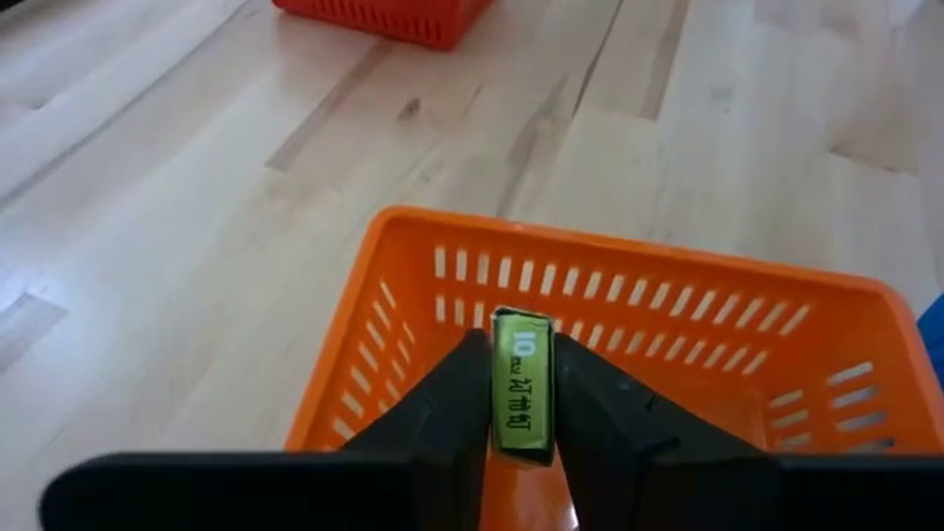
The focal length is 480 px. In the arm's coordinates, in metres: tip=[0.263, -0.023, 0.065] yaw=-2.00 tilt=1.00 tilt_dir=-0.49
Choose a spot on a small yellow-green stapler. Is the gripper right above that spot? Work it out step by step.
Small yellow-green stapler: at (519, 382)
Where the gripper would land: (520, 353)
Offset right in the image ≈ -0.004 m
Offset up in the image ≈ -0.014 m
Image right, in the arm's axes = (cos(yaw), sin(yaw)) = (cos(-2.00), sin(-2.00)) = (-0.416, -0.909)
Image up, in the arm's axes = (-sin(yaw), cos(yaw)) = (0.909, -0.416)
Move = offset right × image right + offset up × image up = -0.004 × (-0.416, -0.909) + (-0.014) × (0.909, -0.416) = (-0.011, 0.009) m
New position = tip + move = (0.263, -0.023) + (-0.011, 0.009) = (0.252, -0.014) m
Length of the move = √((-0.011)² + 0.009²) = 0.014 m
Lined up (within 0.02 m)? 0.014 < 0.02, so yes
